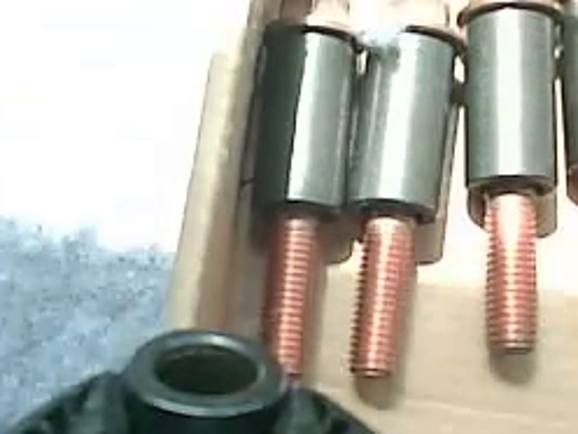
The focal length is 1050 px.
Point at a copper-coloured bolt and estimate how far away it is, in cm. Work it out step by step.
Location: (385, 274)
Opposite edges: (376, 376), (393, 216)
Size in the image = sqrt((393 - 376)^2 + (376 - 216)^2) = 161 px
Physical size ≈ 3.0 cm
Distance from the camera = focal length * physical size / size in the image = 1050 * 3.0 / 161 = 19.6 cm
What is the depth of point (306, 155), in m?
0.195
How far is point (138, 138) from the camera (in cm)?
21.4
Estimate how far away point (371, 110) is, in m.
0.200
